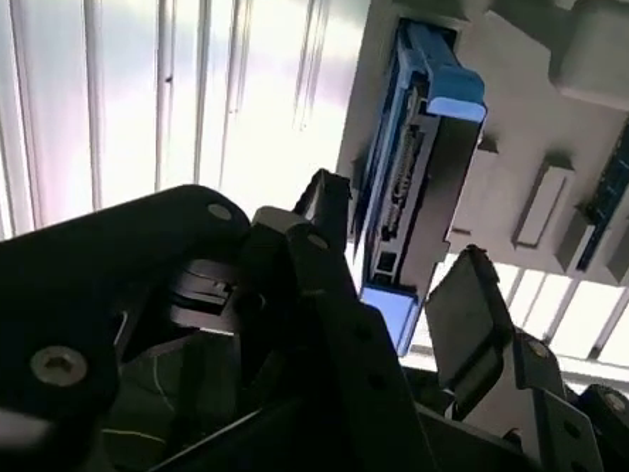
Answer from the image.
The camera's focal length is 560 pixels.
Input: So how far is point x=43, y=360 from point x=475, y=58?
(a) 23.2 inches
(b) 11.3 inches
(c) 16.2 inches
(d) 7.8 inches
Output: b
Input: Range to point x=318, y=272?
(a) 4.0 inches
(b) 5.7 inches
(c) 8.2 inches
Output: a
Input: Of point x=580, y=201 and point x=421, y=115, which one is farther from the camera?
(a) point x=421, y=115
(b) point x=580, y=201
Output: b
Input: Camera-to-point x=186, y=207 range?
(a) 4.1 inches
(b) 6.8 inches
Output: a
Input: Work out how far point x=475, y=58 is from the camera's viewpoint.
(a) 11.9 inches
(b) 7.2 inches
Output: a
Input: Q: distance between point x=318, y=272 and point x=186, y=207?
(a) 4.2 inches
(b) 0.5 inches
(c) 2.1 inches
(d) 1.0 inches
Output: d
